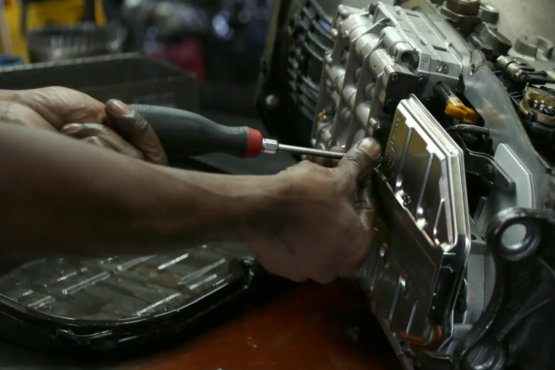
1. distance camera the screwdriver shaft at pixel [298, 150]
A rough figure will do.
93 cm
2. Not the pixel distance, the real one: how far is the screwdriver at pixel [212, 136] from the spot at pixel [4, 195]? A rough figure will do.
23 cm
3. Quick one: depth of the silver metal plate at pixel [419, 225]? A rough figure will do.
85 cm
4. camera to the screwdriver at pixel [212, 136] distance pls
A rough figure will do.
94 cm
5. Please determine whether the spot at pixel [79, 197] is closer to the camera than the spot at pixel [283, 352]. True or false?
true
